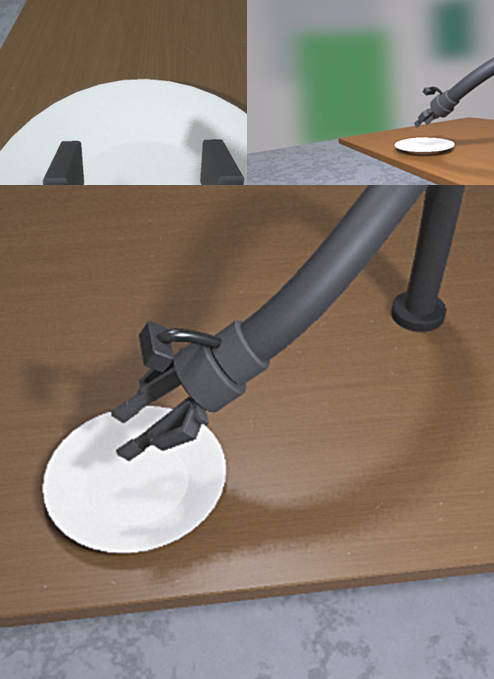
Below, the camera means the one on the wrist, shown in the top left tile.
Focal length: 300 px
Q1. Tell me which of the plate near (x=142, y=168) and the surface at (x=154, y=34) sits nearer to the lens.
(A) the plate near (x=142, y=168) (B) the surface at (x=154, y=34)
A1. A

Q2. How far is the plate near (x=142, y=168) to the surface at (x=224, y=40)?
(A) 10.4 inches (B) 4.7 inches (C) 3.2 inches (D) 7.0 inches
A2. D

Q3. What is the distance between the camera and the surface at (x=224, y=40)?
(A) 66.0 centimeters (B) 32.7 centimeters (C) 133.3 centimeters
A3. B

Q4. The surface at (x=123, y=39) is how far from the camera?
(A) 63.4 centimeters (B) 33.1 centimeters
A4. B

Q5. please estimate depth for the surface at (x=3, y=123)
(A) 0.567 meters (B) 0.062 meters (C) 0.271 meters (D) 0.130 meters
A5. C

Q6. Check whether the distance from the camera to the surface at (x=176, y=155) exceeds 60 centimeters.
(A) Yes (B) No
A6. B

